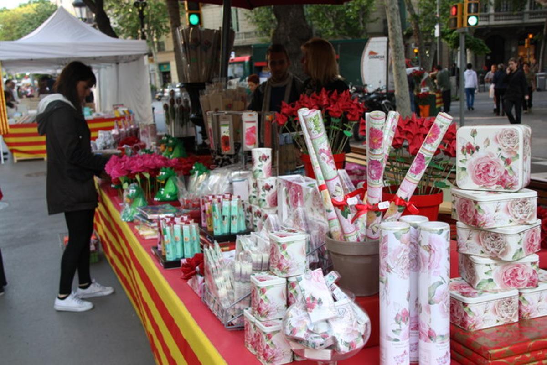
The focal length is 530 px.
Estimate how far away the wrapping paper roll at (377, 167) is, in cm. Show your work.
Edges: (375, 111), (375, 238)
Actual size ≈ 38.0 cm
Size in the image = 238 - 111 = 127 px
Distance = focal length × actual size / size in the image = 530 × 38.0 / 127 = 158.6 cm
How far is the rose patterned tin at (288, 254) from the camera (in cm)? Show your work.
Edges: (287, 231), (287, 277)
Actual size ≈ 12.7 cm
Size in the image = 277 - 231 = 46 px
Distance = focal length × actual size / size in the image = 530 × 12.7 / 46 = 146.3 cm
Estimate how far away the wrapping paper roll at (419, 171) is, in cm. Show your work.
Edges: (447, 113), (390, 221)
Actual size ≈ 35.5 cm
Size in the image = √((447 - 390)² + (221 - 113)²) = 122 px
Distance = focal length × actual size / size in the image = 530 × 35.5 / 122 = 154.2 cm
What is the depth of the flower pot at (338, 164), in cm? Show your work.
Edges: (300, 159), (345, 159)
Actual size ≈ 21.0 cm
Size in the image = 345 - 300 = 45 px
Distance = focal length × actual size / size in the image = 530 × 21.0 / 45 = 247.3 cm
